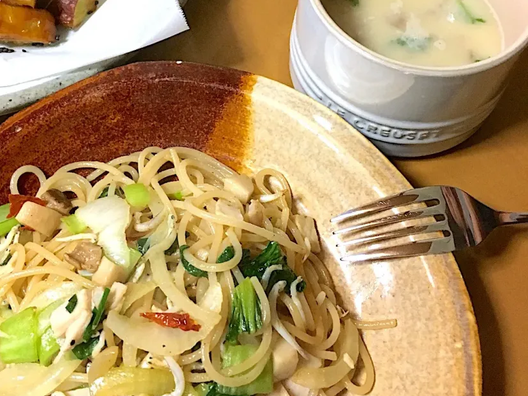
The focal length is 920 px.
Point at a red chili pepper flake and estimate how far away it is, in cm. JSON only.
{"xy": [172, 320], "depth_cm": 35.4}
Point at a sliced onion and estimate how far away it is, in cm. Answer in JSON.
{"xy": [23, 385], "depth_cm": 34.8}
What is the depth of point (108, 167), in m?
0.401
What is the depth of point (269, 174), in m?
0.403
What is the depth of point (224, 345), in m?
0.353
